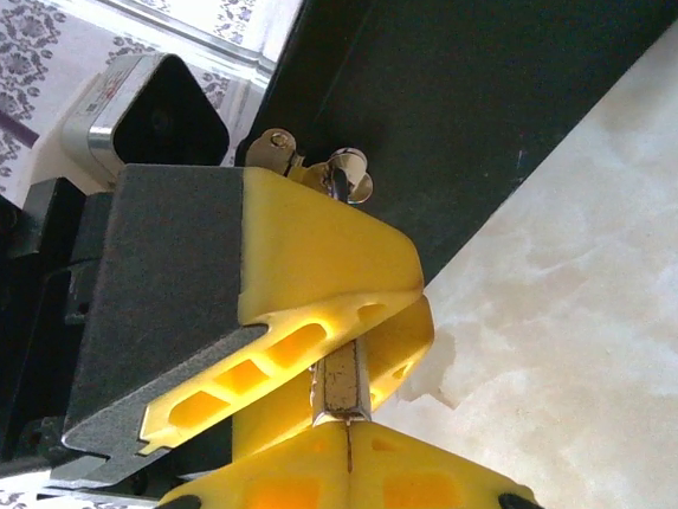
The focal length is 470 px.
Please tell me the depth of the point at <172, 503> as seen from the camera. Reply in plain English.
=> Roughly 6 centimetres from the viewpoint.
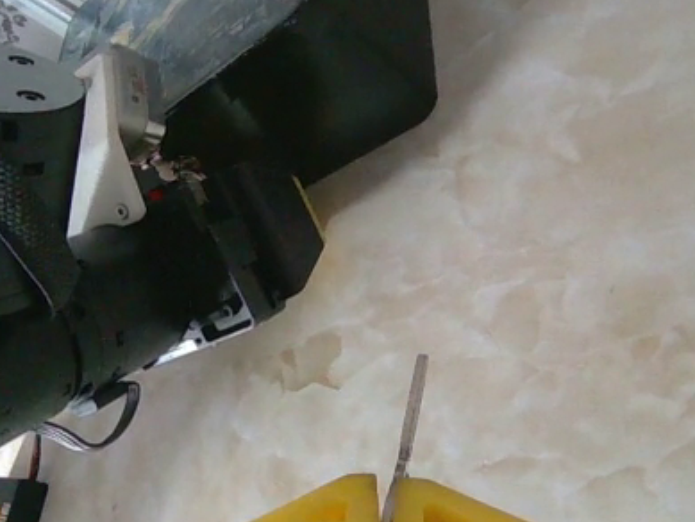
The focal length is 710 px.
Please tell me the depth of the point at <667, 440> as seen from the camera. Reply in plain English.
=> Roughly 20 centimetres from the viewpoint.
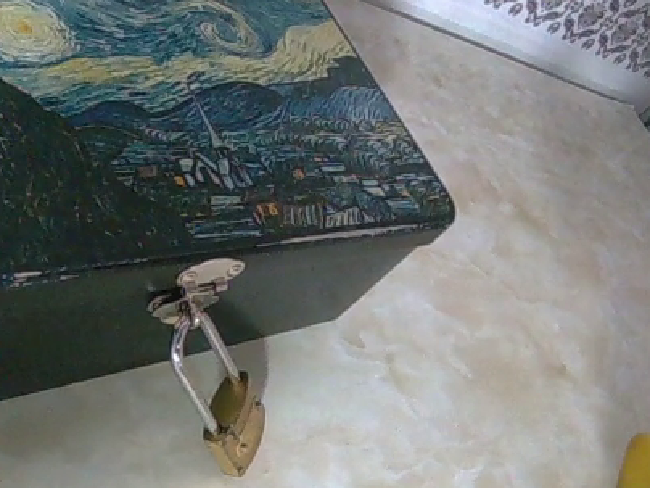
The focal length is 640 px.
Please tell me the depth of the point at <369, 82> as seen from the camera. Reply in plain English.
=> Roughly 29 centimetres from the viewpoint.
